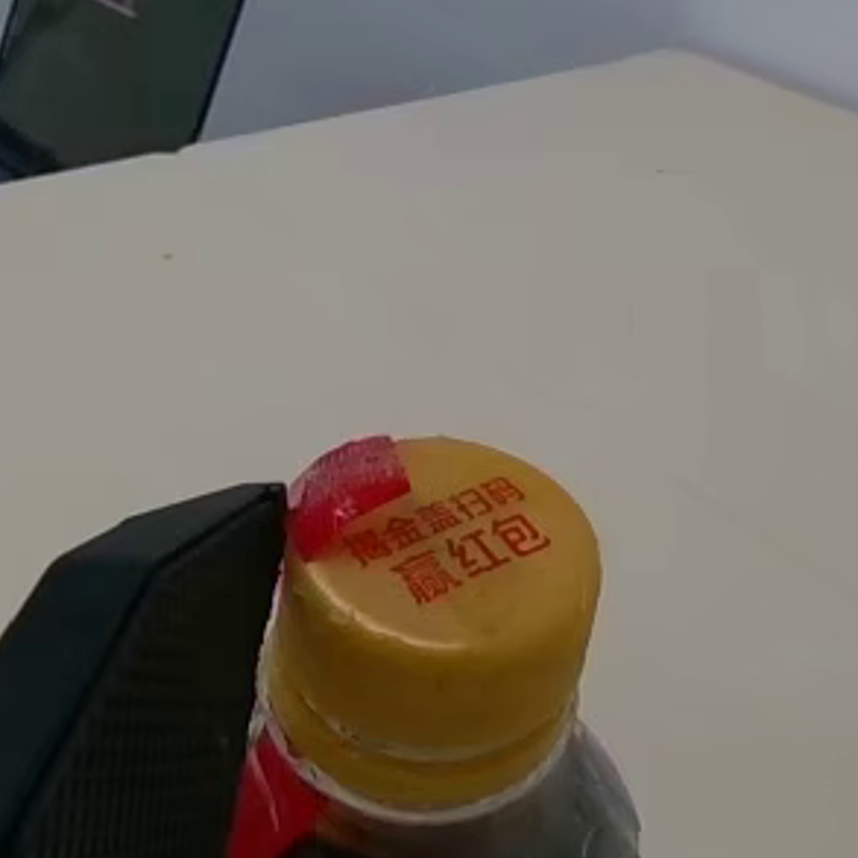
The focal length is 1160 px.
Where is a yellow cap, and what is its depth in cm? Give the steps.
Pixel: (429, 645)
Edges: (392, 803), (472, 442)
Size in pixels = sqrt((472 - 392)^2 + (803 - 442)^2) = 370 px
True size ≈ 3.2 cm
Depth = focal length * true size / size in pixels = 1160 * 3.2 / 370 = 10.0 cm
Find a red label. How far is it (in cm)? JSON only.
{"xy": [355, 475], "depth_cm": 9.8}
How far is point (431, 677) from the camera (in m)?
0.10
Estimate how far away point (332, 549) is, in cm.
9.4
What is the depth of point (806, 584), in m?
0.35
